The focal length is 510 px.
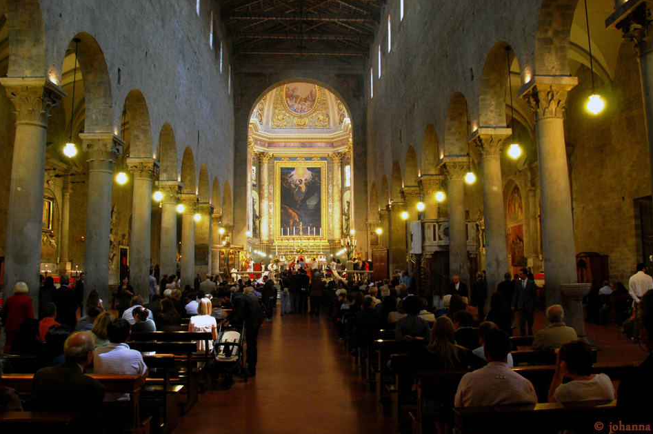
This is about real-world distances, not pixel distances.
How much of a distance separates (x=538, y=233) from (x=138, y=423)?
20.4 metres

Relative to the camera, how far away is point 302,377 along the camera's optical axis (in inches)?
333

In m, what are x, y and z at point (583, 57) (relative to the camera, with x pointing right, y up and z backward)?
(7.90, 4.89, -15.62)

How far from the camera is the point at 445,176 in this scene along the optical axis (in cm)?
1624

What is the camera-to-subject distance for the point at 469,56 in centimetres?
1276

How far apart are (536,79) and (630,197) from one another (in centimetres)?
826

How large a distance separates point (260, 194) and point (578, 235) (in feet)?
94.1

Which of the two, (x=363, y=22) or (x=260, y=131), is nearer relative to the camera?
(x=363, y=22)

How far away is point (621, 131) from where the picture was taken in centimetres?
1542

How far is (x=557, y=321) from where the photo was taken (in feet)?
17.8

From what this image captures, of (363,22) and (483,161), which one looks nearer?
(483,161)

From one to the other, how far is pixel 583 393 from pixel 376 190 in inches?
1026

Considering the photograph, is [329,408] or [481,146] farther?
[481,146]

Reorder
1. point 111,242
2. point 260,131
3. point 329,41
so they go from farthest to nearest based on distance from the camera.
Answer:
point 260,131 → point 329,41 → point 111,242

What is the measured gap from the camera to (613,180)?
15.9 metres

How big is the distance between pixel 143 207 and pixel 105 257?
141 inches

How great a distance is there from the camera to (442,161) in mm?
14823

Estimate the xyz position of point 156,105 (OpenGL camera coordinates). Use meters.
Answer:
(-4.89, 3.22, -14.80)

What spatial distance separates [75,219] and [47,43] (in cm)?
1688

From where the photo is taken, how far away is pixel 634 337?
9.70 metres

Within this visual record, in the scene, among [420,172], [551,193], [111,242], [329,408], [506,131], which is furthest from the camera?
[111,242]

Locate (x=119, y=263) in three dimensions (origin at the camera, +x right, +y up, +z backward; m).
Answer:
(-10.41, -2.32, -25.86)

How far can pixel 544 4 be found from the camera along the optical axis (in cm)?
874
